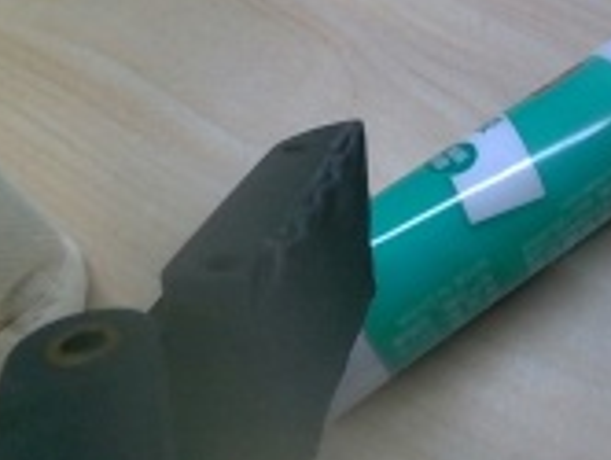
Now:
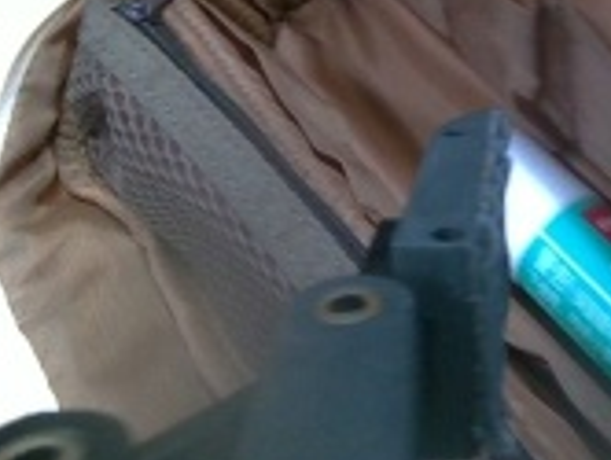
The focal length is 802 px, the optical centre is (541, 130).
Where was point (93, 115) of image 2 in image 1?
out of view
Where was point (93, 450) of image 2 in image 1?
on the gripper
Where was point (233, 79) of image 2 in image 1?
out of view
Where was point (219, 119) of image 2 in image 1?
out of view
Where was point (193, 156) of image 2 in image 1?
out of view
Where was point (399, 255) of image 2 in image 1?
on the gripper
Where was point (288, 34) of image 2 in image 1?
out of view
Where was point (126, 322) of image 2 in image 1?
out of view
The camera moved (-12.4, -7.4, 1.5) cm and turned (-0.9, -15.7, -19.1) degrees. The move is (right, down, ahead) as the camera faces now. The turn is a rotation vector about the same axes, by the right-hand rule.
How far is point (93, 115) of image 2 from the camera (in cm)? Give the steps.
Match in image 1: out of view, so can't triangulate
Depth by eye: about 17.5 cm
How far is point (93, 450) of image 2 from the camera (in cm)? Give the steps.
Match in image 1: it moves with the camera, so can't triangulate
Depth by eye: about 5.7 cm
